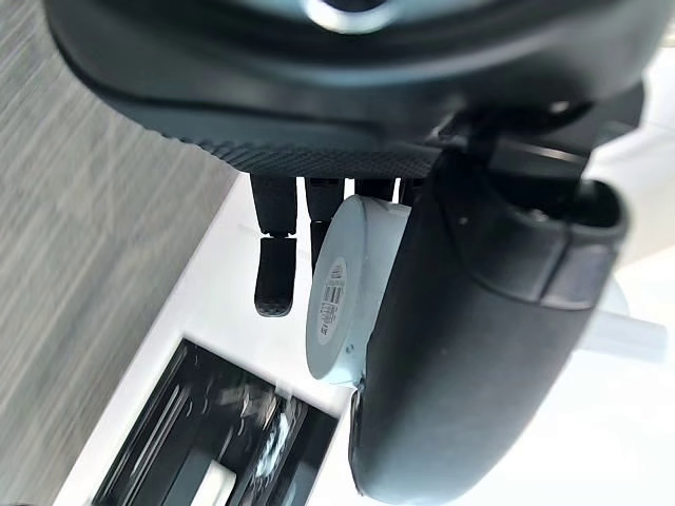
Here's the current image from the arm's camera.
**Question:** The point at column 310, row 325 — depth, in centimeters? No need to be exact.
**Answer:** 13

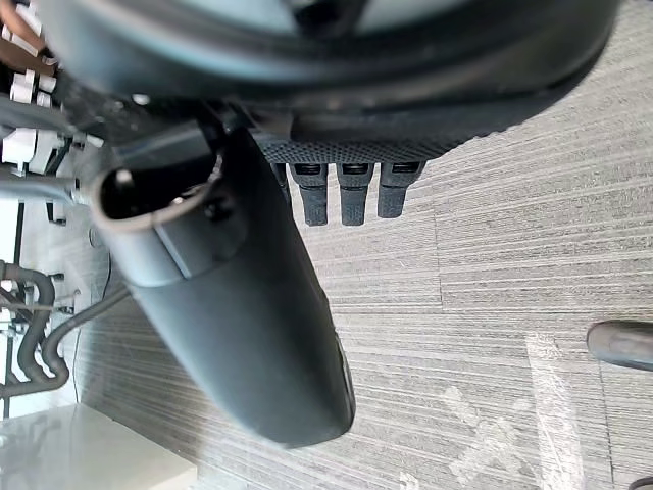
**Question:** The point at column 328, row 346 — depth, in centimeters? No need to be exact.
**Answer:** 7

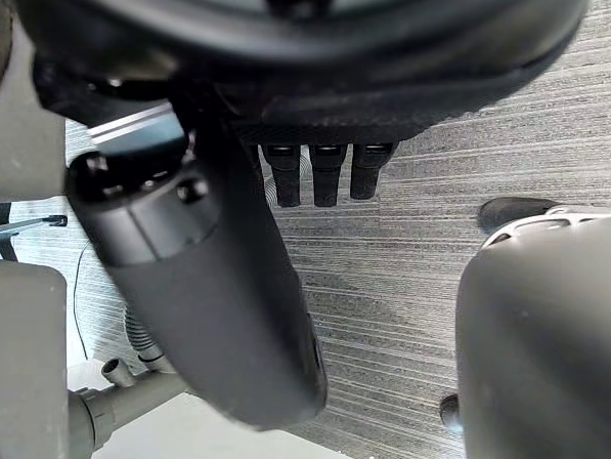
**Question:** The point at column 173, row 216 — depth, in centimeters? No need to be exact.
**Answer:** 5

